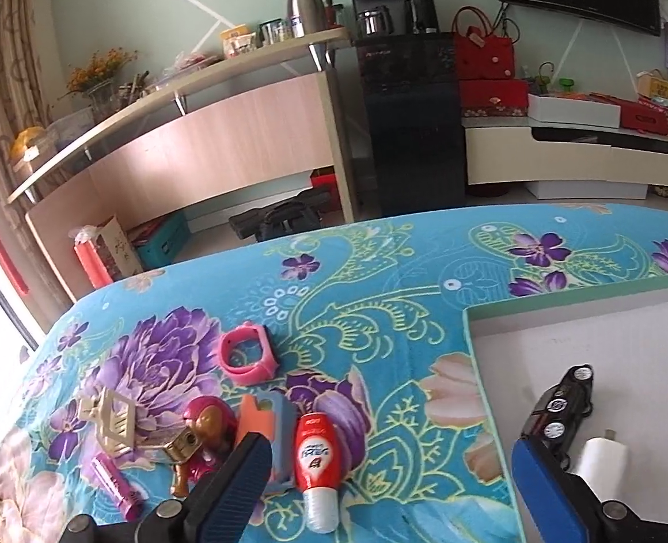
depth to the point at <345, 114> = 139.3cm
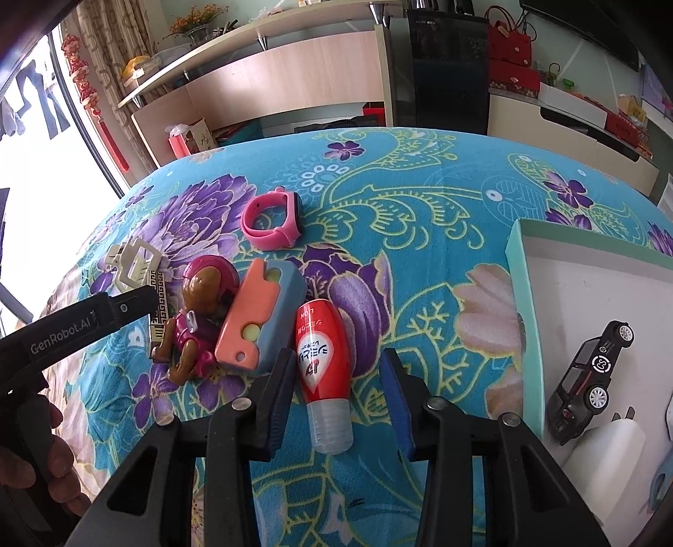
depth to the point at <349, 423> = 10.2cm
